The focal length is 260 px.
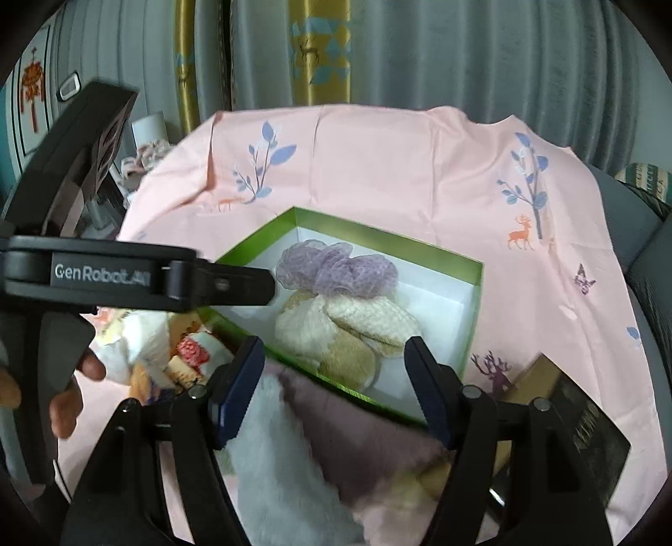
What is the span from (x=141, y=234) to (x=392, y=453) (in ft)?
1.928

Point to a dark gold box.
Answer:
(567,420)

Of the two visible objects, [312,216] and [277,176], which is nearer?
[312,216]

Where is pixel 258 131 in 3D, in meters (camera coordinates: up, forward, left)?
(0.321, 0.495, 0.177)

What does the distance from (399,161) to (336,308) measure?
358 mm

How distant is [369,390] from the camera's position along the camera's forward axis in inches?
8.75

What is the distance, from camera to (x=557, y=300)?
29.2cm

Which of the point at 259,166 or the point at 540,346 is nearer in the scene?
the point at 540,346

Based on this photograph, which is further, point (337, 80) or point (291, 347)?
point (337, 80)

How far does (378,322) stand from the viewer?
8.96 inches

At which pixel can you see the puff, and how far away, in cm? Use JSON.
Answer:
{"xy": [349, 269], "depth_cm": 20.3}

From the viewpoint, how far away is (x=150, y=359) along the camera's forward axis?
0.658 ft

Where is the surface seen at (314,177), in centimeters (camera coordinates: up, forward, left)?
(19.7, 49.4, 4.6)

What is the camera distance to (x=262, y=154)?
1.654 feet

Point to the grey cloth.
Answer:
(282, 475)

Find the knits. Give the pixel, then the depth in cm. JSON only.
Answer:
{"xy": [319, 332], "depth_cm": 21.1}

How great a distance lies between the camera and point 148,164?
52.1 cm

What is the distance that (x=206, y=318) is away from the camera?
24.3 cm

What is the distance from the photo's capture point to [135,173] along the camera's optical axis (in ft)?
1.739

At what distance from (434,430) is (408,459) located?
0.067 m

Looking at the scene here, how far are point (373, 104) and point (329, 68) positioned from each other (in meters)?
0.208
